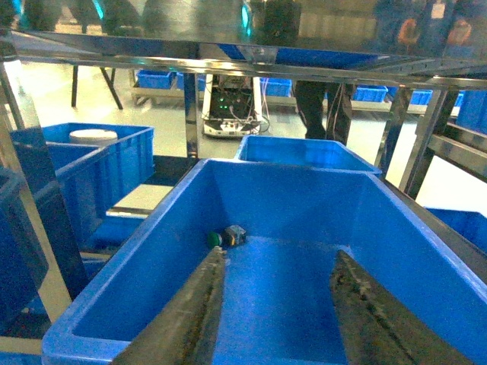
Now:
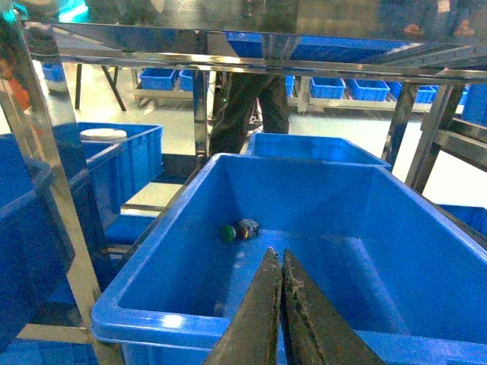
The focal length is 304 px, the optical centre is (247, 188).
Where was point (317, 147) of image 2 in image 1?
[310, 151]
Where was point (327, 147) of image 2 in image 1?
[320, 151]
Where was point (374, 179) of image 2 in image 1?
[364, 186]
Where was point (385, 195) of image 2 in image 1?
[374, 203]
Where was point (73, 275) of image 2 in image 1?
[44, 288]
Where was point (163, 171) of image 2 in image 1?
[154, 173]
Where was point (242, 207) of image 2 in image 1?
[229, 213]
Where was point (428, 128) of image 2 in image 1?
[422, 133]
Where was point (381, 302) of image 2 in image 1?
hidden
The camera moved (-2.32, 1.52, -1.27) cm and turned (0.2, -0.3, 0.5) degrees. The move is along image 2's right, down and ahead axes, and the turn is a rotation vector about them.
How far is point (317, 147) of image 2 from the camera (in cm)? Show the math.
Same point in image 1: (310, 151)
Lens distortion: small
Corrected for the turn = (310, 151) rotated by (-0.2, 0.3, -0.5) degrees = (311, 151)
Parallax in x = 311 − 317 = -6 px, too small to triangulate
Depth by eye ≈ 108.9 cm
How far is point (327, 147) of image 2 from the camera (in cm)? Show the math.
Same point in image 1: (320, 151)
Lens distortion: small
Corrected for the turn = (320, 151) rotated by (-0.2, 0.3, -0.5) degrees = (321, 151)
Parallax in x = 321 − 327 = -6 px, too small to triangulate
Depth by eye ≈ 108.7 cm
